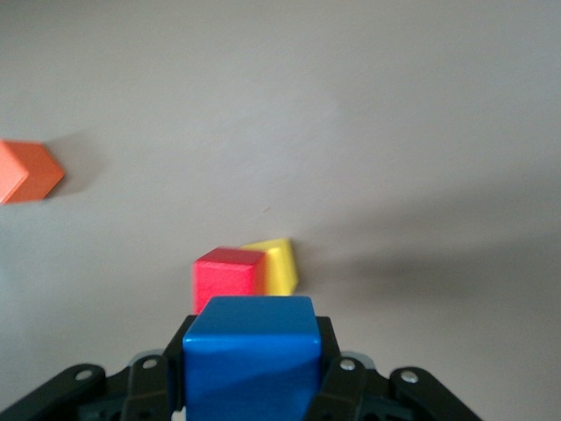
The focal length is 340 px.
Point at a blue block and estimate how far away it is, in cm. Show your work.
Pixel: (252, 348)
Opposite edges: (185, 358), (320, 358)
Span in pixels = 320 - 185 = 135 px
Actual span ≈ 5.0 cm
Depth = focal length · actual span / span in pixels = 340 · 5.0 / 135 = 12.6 cm
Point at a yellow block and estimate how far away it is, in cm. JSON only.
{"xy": [281, 280], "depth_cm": 31.2}
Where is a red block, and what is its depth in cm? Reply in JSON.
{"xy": [226, 271], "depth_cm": 26.3}
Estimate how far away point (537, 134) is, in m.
0.29
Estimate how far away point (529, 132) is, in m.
0.29
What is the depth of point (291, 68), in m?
0.33
